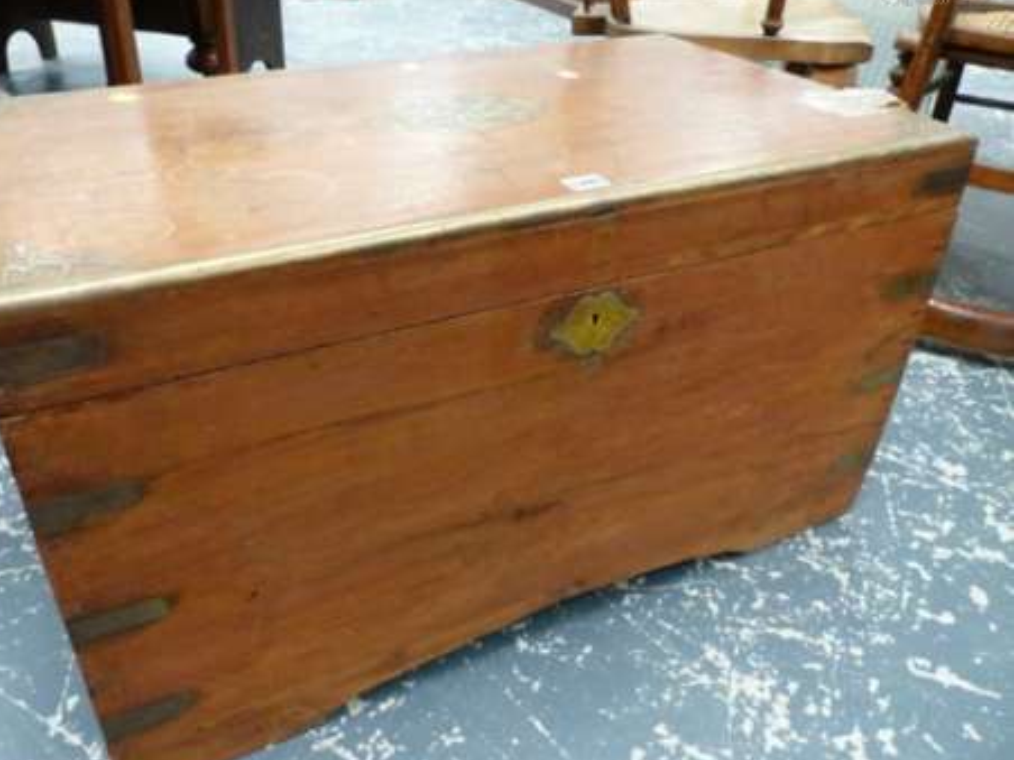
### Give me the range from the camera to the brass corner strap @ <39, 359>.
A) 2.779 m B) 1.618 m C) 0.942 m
C

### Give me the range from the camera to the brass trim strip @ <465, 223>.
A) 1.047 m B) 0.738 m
A

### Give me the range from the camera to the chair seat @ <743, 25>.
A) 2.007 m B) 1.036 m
A

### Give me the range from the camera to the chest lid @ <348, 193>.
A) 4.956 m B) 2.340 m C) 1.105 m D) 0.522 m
C

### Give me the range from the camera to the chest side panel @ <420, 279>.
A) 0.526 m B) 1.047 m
B

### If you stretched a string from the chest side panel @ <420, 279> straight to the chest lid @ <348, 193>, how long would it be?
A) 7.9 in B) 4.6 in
B

